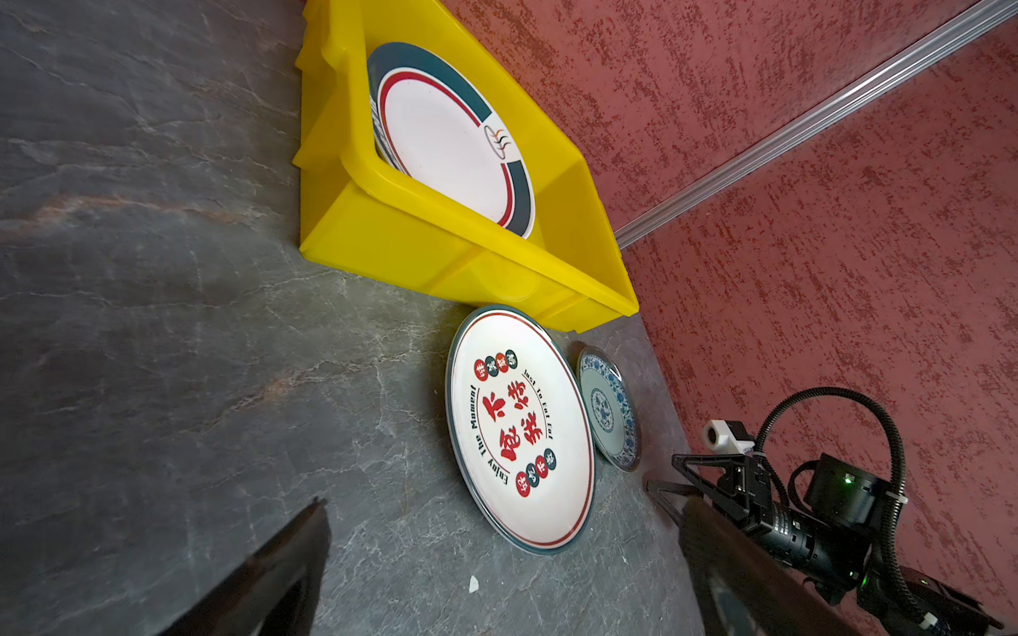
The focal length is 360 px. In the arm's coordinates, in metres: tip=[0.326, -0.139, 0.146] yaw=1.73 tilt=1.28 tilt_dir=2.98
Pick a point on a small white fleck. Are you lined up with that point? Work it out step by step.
Small white fleck: pixel (473, 583)
Spot straight below the gripper: (286, 569)
Error right in the image ≈ 0.119 m
Error up in the image ≈ 0.000 m
Image right, in the arm's axes = (cos(yaw), sin(yaw)) = (cos(1.73), sin(1.73)) = (-0.159, 0.987)
Image up, in the arm's axes = (-sin(yaw), cos(yaw)) = (-0.987, -0.159)
Move = error right * image right + error up * image up = 0.119 * (-0.159, 0.987) + 0.000 * (-0.987, -0.159) = (-0.019, 0.117) m
New position = tip + move = (0.326, -0.139) + (-0.019, 0.117) = (0.307, -0.022) m
Distance to move = sqrt((-0.019)^2 + 0.117^2) = 0.119 m
Lined up (within 0.02 m)? 0.119 >= 0.02, so no
